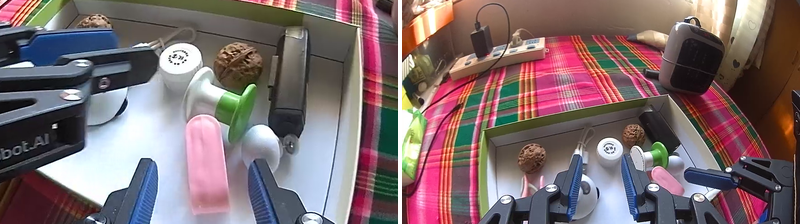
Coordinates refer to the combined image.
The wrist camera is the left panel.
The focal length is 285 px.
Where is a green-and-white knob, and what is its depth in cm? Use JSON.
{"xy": [225, 109], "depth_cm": 14.5}
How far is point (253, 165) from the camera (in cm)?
11.3
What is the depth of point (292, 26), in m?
0.176
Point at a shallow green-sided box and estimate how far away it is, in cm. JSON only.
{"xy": [351, 109], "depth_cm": 13.7}
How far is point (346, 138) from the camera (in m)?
0.132
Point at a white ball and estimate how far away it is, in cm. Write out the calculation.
Pixel: (262, 143)
Opposite edges: (240, 143), (282, 150)
Size in pixels = sqrt((282 - 240)^2 + (150 - 143)^2) = 43 px
Actual size ≈ 2.1 cm
Depth = focal length * actual size / size in pixels = 285 * 2.1 / 43 = 13.9 cm
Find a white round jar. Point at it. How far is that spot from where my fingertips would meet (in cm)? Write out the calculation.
Where the fingertips would meet: pixel (202, 173), depth ≈ 12.9 cm
White round jar: pixel (181, 60), depth ≈ 17.5 cm
Ahead = object depth - fingertip depth = 17.5 - 12.9 = 4.6 cm
Right of the fingertips ≈ -1.3 cm
Down from the fingertips ≈ -5.8 cm
Straight-line distance = sqrt(ahead^2 + right^2 + down^2) = sqrt(4.6^2 + (-1.3)^2 + (-5.8)^2) = 7.5 cm
